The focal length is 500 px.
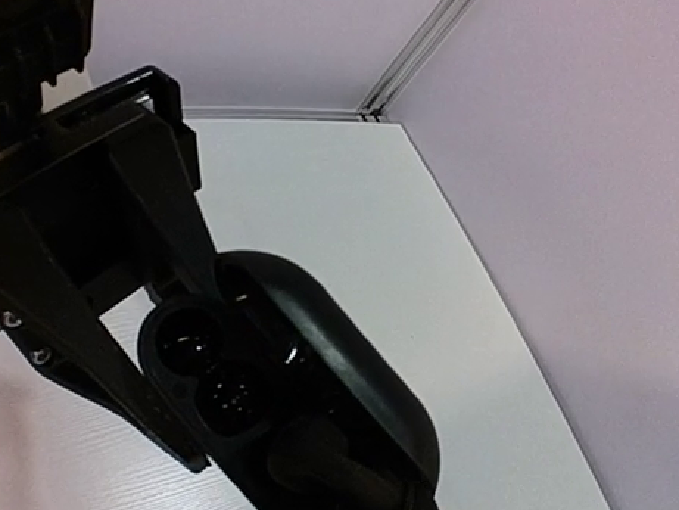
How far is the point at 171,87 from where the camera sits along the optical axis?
15.2 centimetres

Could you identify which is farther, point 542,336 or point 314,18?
point 542,336

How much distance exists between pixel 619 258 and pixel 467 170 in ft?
0.900

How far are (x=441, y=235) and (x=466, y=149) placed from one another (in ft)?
0.462

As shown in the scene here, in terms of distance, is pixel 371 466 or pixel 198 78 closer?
pixel 371 466

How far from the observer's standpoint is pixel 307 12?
2.048 feet

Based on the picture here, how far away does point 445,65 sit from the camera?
75.3 centimetres

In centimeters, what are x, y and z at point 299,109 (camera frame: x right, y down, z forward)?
(-6.7, -24.0, 81.1)

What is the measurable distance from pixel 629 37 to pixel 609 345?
0.411 meters

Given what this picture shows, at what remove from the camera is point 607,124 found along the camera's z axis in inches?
22.36

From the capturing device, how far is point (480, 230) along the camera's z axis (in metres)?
0.755

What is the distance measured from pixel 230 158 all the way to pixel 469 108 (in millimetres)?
371

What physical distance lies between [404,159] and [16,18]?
0.747 metres

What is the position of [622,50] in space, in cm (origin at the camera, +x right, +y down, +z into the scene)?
(35.6, -25.8, 53.0)

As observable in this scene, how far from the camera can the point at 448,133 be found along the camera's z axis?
772 mm

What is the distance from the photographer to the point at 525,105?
65.8 centimetres

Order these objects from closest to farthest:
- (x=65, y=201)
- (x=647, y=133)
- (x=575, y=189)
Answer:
(x=65, y=201) → (x=647, y=133) → (x=575, y=189)

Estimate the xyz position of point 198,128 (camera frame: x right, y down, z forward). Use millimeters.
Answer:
(-182, -160, 614)

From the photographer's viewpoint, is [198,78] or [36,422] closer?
[36,422]

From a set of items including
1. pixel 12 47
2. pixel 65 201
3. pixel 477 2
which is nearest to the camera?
pixel 12 47

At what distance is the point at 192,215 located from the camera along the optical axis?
0.122 metres

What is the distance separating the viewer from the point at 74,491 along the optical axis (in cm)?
34.2

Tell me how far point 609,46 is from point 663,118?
11.9cm
